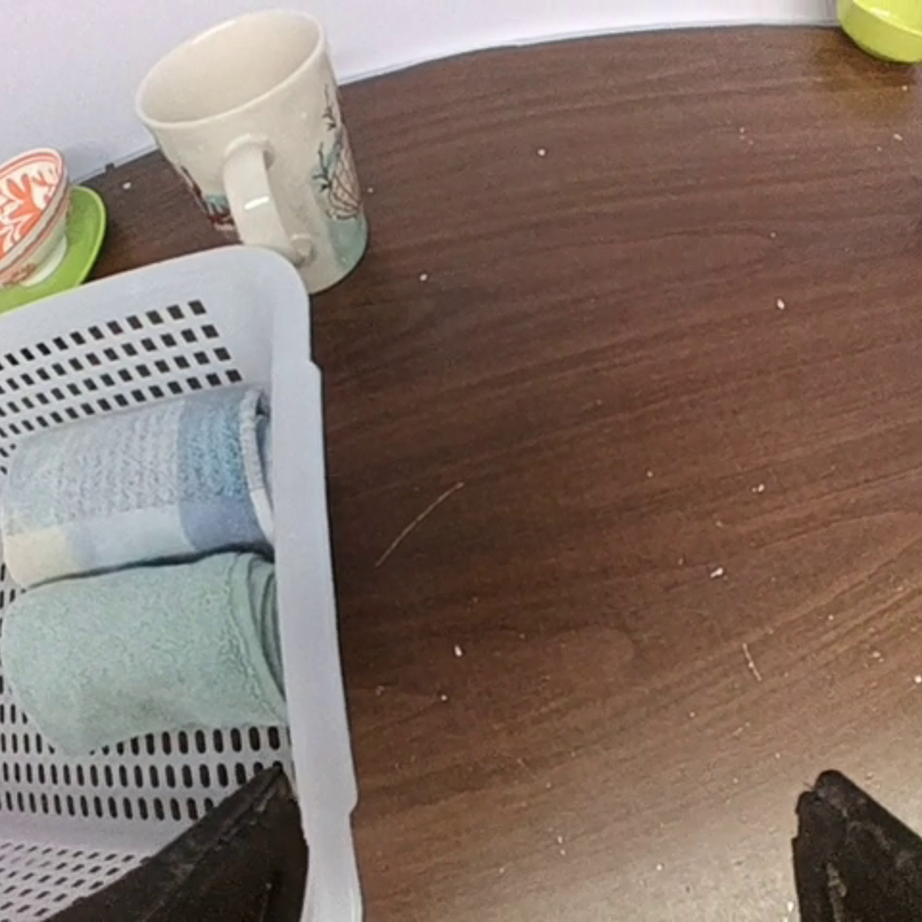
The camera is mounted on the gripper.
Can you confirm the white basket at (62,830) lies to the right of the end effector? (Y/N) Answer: N.
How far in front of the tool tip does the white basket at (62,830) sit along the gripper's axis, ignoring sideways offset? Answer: 7.0 centimetres in the pointing direction.
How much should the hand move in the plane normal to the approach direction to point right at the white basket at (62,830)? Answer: Move the gripper 23.9 centimetres left and 16.4 centimetres down.
